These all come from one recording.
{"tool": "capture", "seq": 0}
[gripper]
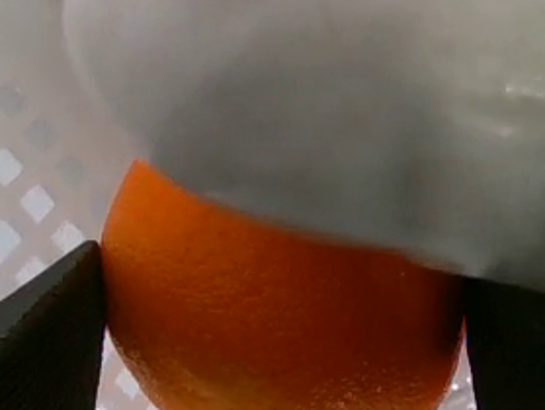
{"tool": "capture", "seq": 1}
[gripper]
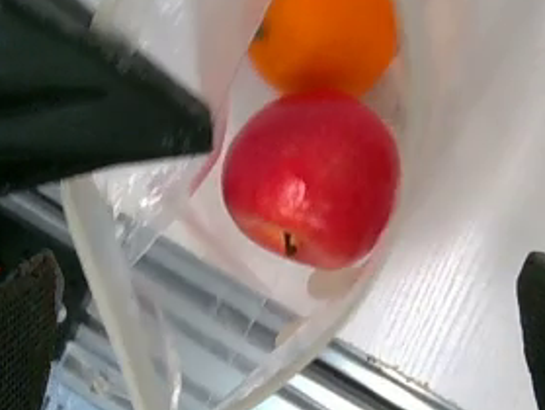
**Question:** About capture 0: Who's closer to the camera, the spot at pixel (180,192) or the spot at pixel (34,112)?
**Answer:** The spot at pixel (180,192).

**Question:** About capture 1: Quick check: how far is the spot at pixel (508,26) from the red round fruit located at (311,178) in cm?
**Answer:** 16.1 centimeters.

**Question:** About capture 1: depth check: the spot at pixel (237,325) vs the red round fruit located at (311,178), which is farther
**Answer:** The spot at pixel (237,325).

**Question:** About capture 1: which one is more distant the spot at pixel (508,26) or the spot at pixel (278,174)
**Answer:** The spot at pixel (508,26).

